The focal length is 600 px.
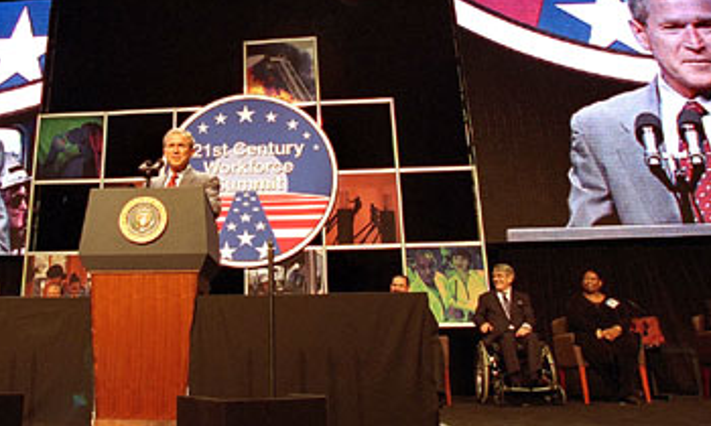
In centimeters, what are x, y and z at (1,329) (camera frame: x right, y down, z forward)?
(-165, 55, 266)

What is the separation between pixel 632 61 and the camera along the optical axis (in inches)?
236

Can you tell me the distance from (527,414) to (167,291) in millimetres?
3084

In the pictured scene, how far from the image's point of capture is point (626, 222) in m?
5.63

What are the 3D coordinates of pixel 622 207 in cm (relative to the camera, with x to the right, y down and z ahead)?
(234, -6, 566)

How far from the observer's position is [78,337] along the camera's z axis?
8.66 ft

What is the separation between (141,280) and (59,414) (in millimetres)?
852

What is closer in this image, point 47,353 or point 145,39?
point 47,353

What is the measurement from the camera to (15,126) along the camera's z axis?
5664 mm

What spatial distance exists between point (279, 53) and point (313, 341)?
409 centimetres

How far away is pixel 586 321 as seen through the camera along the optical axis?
5.84 meters

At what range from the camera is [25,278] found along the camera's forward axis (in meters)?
5.42

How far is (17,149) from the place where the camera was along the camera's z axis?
562 cm

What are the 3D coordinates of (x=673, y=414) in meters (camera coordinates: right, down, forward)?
(2.08, 1.33, 4.36)

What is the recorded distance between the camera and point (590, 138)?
5.86 meters

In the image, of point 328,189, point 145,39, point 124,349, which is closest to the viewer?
point 124,349

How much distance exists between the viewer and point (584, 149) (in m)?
5.84

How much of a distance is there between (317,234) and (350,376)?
9.35 feet

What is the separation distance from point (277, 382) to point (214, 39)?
15.8 ft

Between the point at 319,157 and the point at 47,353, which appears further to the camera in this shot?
the point at 319,157

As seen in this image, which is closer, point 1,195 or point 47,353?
point 47,353

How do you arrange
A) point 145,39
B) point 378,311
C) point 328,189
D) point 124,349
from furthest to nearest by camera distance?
point 145,39 → point 328,189 → point 378,311 → point 124,349

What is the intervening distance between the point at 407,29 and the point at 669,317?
3.93 meters
